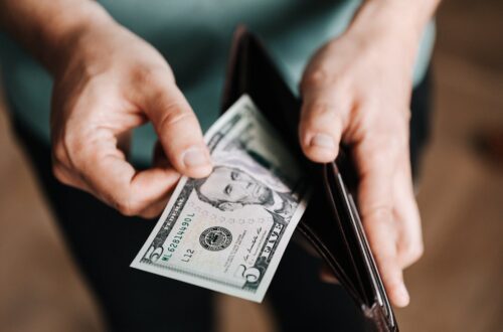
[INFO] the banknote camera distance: 44.9 cm
